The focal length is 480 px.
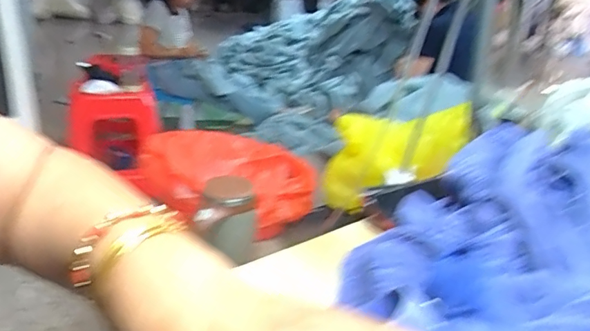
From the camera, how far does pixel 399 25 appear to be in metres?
2.731

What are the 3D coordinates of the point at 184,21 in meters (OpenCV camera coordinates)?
(-0.626, -0.817, 2.724)

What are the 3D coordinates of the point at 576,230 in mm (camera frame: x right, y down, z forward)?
(228, 53, 391)

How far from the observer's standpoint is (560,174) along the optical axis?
0.460m

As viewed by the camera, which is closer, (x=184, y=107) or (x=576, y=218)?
(x=576, y=218)

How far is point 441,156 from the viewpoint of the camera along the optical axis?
2.497 feet

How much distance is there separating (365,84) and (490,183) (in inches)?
98.99

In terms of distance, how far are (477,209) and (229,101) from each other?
7.905 feet

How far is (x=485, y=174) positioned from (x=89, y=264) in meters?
0.383

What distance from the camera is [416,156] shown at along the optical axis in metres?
0.793

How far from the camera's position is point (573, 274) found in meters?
0.348

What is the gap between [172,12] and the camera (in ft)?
8.731

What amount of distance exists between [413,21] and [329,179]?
6.399 ft

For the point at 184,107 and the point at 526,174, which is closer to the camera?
the point at 526,174

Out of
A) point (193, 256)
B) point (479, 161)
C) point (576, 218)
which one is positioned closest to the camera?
point (193, 256)

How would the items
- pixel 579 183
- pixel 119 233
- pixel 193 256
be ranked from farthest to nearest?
1. pixel 579 183
2. pixel 119 233
3. pixel 193 256

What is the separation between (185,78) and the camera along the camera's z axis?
2.776 metres

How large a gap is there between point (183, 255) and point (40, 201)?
0.387 ft

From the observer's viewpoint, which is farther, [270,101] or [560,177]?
[270,101]

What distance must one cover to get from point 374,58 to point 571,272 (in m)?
2.645

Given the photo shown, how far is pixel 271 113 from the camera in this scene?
274.8 cm

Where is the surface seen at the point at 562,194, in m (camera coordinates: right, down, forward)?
(0.239, 0.026, 0.431)

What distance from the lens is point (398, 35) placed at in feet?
8.891
